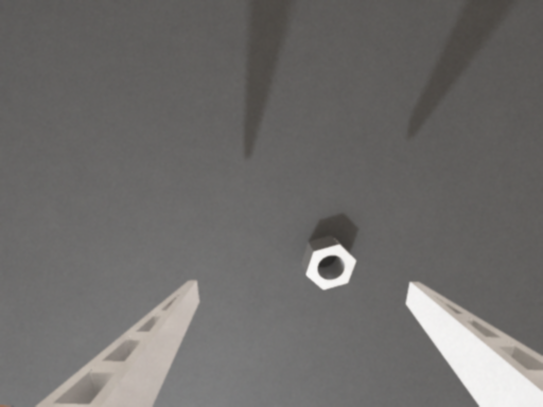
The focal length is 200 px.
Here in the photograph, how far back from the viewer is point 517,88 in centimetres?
13.9

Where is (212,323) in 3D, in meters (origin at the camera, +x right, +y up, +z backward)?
(-0.050, -0.102, -0.173)

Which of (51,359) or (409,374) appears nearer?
(51,359)

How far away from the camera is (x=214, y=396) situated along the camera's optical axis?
0.194 meters

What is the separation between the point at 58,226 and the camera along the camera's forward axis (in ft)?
0.474

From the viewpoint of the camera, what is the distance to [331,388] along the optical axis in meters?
0.200

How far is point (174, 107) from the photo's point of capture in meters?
0.130

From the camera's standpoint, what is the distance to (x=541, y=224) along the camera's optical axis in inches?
6.57

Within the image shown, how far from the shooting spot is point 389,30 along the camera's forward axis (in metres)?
0.126

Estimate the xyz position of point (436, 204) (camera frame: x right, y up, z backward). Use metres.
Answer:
(0.127, 0.000, -0.157)

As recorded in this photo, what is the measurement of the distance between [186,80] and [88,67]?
0.057 meters

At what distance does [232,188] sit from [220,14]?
4.06 inches

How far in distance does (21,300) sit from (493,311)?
0.399 meters

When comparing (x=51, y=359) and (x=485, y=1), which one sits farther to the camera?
(x=51, y=359)

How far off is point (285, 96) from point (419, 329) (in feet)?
0.759

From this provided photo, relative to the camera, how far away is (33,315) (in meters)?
0.161

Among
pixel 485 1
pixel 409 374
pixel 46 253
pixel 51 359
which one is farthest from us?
pixel 409 374

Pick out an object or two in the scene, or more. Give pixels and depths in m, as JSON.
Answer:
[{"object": "nut", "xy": [331, 271], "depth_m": 0.158}]
